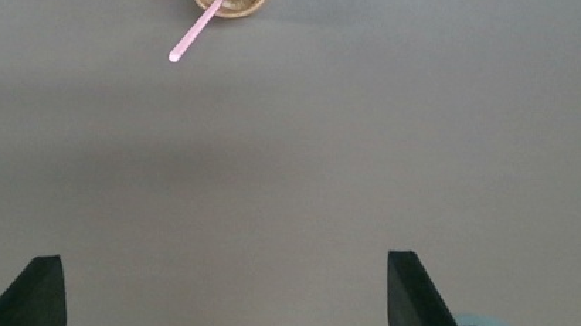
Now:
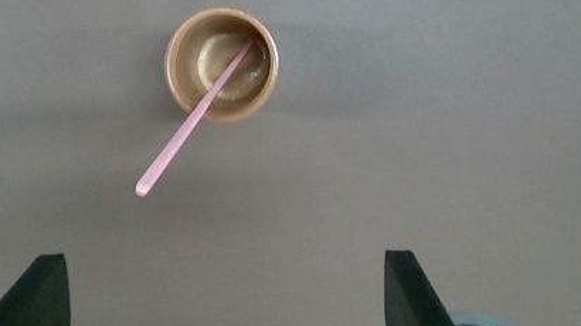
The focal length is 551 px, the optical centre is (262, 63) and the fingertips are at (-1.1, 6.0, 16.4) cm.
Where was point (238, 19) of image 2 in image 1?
out of view
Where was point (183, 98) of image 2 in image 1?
out of view
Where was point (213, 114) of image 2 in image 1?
[218, 20]
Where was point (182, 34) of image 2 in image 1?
out of view
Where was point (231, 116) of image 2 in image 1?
[237, 15]
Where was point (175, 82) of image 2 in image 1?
out of view
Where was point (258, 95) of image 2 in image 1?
[258, 2]
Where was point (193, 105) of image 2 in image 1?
[206, 8]
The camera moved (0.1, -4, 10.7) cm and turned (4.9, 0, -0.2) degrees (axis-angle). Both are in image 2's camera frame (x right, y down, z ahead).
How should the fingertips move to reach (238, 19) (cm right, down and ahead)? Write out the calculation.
In image 1: out of view, so can't triangulate
Depth: about 41.2 cm
Right of the camera = (x - centre x) * depth / focal length = (238 - 262) * 41.2 / 551 = -1.8 cm
Down from the camera = (y - centre y) * depth / focal length = (19 - 63) * 41.2 / 551 = -3.3 cm
Offset = (right, down, depth) - fingertips = (-1.8, -3.3, 41.2) - (-1.1, 6.0, 16.4) = (-0.7, -9.3, 24.8) cm
Between the fingers? no
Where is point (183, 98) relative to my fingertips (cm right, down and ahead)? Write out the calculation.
In image 1: out of view, so can't triangulate
Depth: about 40.8 cm
Right of the camera = (x - centre x) * depth / focal length = (183 - 262) * 40.8 / 551 = -5.8 cm
Down from the camera = (y - centre y) * depth / focal length = (98 - 63) * 40.8 / 551 = 2.6 cm
Offset = (right, down, depth) - fingertips = (-5.8, 2.6, 40.8) - (-1.1, 6.0, 16.4) = (-4.7, -3.4, 24.4) cm
Between the fingers? no
